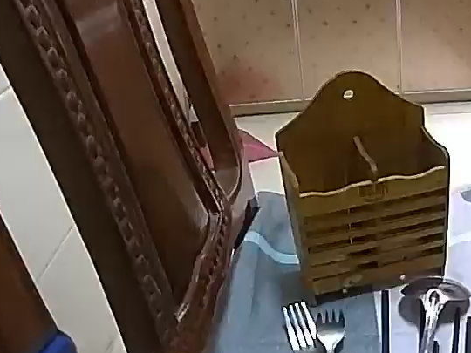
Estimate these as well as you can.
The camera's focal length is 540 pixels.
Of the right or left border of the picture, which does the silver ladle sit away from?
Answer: left
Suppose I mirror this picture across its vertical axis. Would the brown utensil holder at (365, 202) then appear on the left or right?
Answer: left
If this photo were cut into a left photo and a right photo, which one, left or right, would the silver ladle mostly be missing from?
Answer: left
